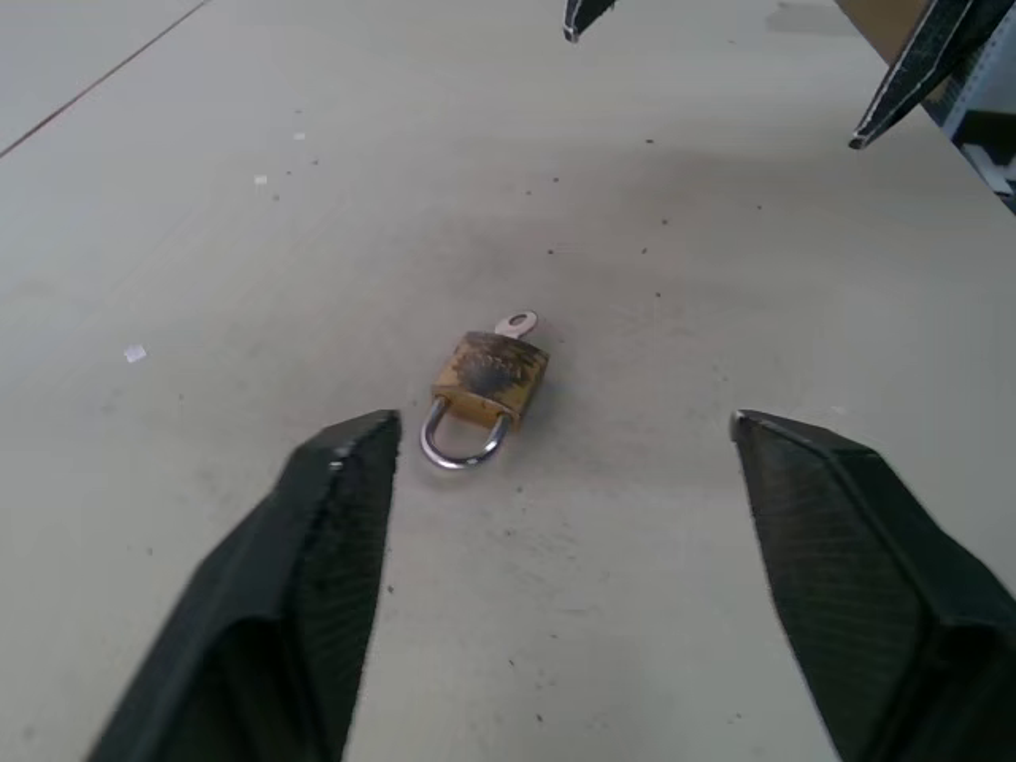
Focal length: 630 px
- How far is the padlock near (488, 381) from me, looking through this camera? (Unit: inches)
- 6.1 inches.
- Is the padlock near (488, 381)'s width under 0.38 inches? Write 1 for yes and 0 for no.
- 0
